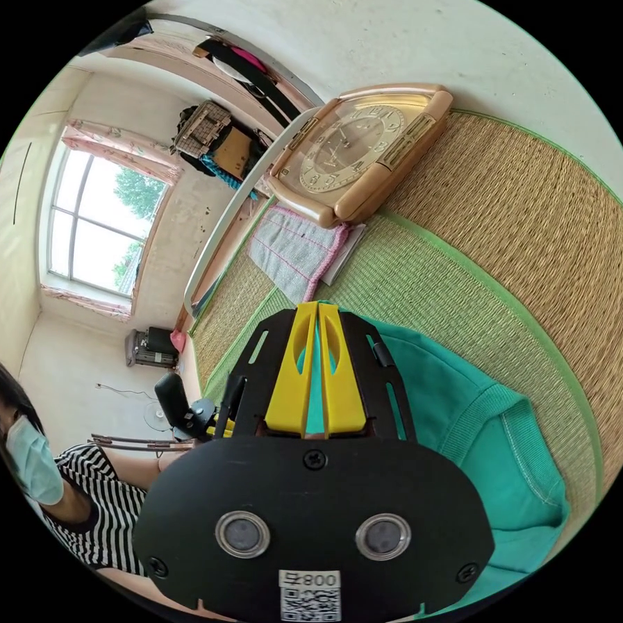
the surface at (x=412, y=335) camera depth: 210mm
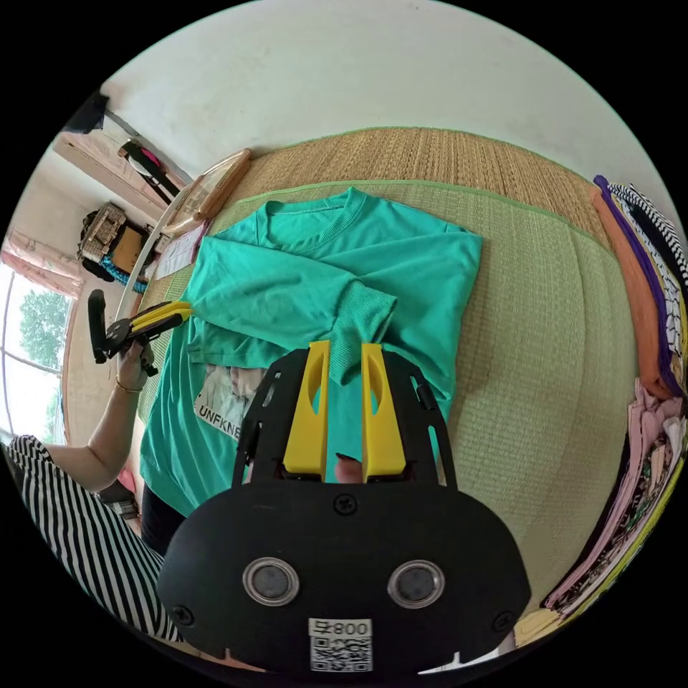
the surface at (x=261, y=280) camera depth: 323mm
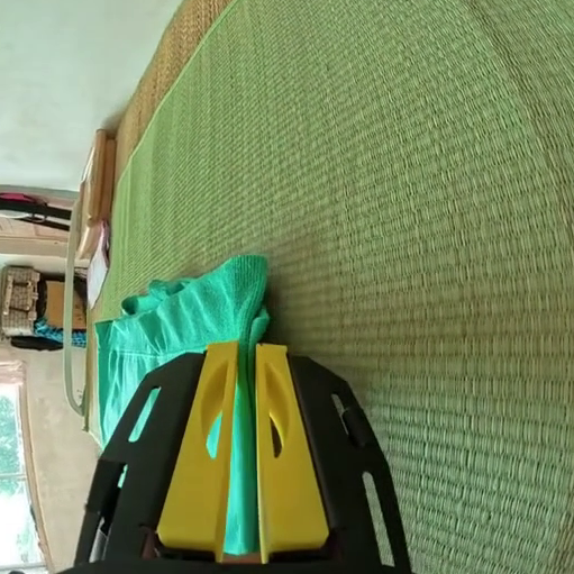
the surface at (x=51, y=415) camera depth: 2528mm
